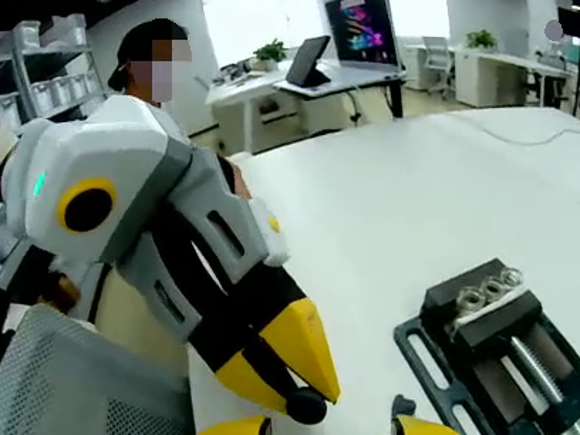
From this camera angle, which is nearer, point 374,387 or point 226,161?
point 226,161

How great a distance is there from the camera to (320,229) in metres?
0.37

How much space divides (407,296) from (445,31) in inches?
195.03

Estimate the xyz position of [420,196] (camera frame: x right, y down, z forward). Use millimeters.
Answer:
(176, -33, 387)

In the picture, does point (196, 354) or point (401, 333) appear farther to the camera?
point (196, 354)

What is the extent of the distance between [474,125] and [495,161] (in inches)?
8.20

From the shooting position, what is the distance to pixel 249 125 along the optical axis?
2.07 metres

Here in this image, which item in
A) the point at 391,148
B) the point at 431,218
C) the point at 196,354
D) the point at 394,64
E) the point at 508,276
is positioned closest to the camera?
the point at 508,276

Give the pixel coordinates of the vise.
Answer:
[509, 363]

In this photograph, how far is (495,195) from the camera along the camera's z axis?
0.36m

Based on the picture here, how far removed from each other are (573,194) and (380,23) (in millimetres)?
588

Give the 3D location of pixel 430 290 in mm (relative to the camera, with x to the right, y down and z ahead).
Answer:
(105, 53, 204)

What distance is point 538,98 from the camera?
2.70m

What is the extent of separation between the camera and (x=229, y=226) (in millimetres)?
134

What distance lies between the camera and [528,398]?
0.415 ft

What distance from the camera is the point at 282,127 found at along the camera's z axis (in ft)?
11.90

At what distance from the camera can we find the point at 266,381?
0.12 metres

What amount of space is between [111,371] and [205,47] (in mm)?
4332

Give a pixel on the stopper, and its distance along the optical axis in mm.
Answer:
(307, 407), 110 mm
